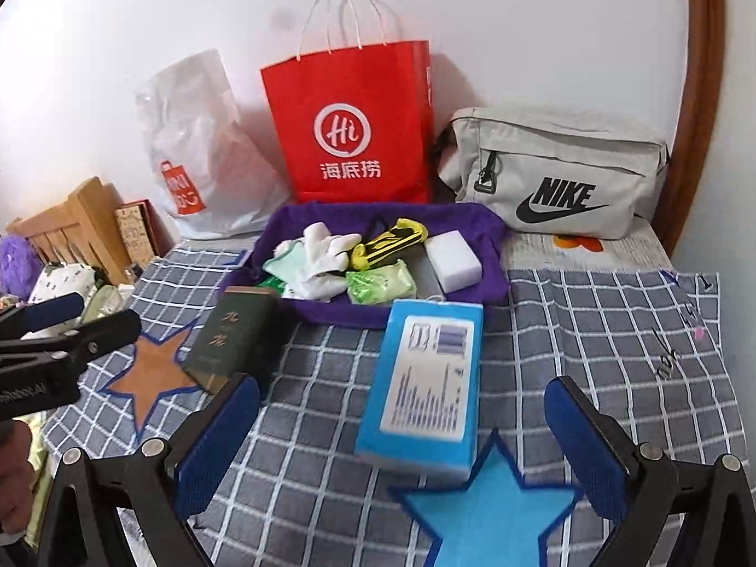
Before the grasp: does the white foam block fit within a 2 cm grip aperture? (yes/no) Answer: no
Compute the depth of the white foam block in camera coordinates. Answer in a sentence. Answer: Looking through the camera, the white foam block is about 39.3 cm away.
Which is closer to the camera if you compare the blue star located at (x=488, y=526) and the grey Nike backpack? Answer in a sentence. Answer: Between the grey Nike backpack and the blue star located at (x=488, y=526), the nearer to the camera turns out to be the blue star.
